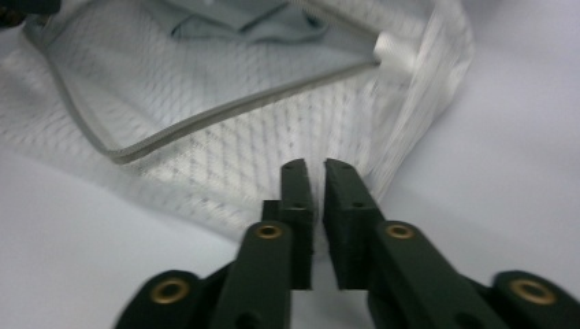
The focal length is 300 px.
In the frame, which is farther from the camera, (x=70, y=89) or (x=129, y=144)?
(x=70, y=89)

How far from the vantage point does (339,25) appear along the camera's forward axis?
0.508 feet

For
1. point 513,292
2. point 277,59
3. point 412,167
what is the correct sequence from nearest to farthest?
point 513,292 < point 412,167 < point 277,59

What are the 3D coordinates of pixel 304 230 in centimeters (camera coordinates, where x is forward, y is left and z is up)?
(7.7, -0.4, -1.7)

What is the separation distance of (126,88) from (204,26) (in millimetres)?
56

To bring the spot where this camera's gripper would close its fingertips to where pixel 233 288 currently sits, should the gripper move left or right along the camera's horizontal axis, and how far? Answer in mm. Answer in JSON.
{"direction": "left", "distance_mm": 19}

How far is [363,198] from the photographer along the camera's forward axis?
78 millimetres

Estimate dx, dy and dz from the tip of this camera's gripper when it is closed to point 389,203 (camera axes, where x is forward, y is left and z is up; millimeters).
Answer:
(-11, -25, -7)

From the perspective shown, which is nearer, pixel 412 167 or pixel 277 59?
pixel 412 167

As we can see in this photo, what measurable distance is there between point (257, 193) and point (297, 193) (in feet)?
0.10

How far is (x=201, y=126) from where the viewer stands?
0.409 ft

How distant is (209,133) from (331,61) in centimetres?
7.3

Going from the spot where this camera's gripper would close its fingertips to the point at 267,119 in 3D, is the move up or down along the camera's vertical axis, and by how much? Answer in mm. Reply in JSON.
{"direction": "up", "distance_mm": 26}

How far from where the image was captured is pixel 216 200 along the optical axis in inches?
4.26

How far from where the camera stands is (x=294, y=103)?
0.13 metres

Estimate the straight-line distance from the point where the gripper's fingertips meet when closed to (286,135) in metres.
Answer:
0.03

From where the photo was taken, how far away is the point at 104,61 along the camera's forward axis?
0.560ft

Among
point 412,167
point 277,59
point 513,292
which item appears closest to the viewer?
point 513,292

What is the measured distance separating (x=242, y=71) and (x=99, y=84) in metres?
0.08

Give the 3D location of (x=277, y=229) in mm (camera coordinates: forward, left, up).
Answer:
(70, 3, -15)

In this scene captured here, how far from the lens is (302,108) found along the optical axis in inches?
5.15

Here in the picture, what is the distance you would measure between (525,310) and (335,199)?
4.4 centimetres

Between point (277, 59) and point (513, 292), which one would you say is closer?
point (513, 292)

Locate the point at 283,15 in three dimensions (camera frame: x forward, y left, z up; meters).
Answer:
(0.164, 0.003, 0.082)

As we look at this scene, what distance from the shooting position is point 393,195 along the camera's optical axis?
10.3 cm

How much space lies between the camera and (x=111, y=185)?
12.5 centimetres

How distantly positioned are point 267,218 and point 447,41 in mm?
109
